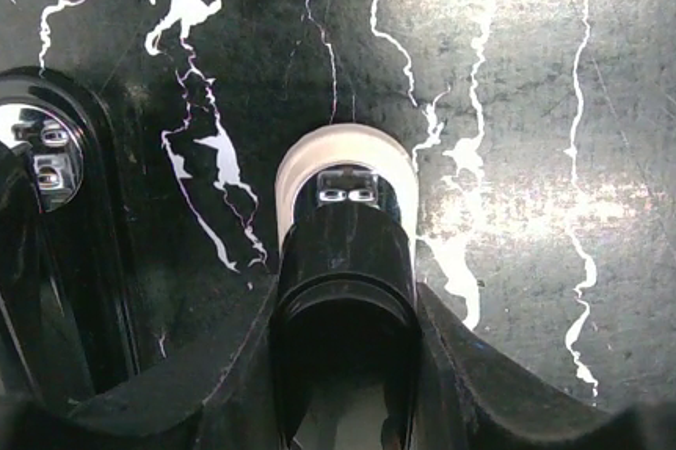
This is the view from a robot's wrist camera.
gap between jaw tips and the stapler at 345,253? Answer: about 3.3 centimeters
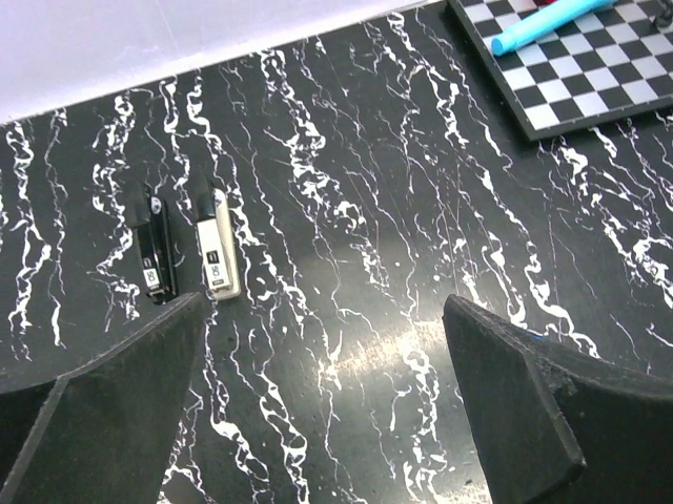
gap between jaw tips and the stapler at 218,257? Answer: about 34.6 centimeters
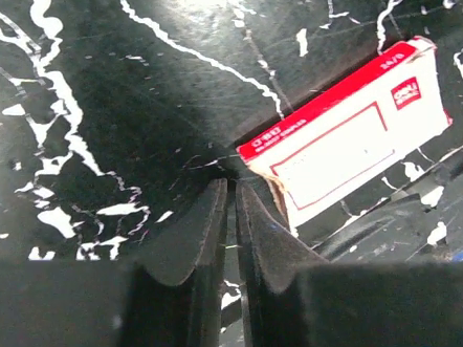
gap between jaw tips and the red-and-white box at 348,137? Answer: about 4.6 centimeters
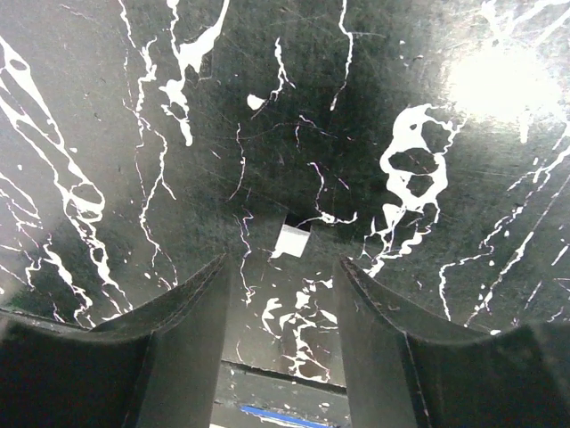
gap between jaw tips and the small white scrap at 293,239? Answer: about 1.3 centimeters
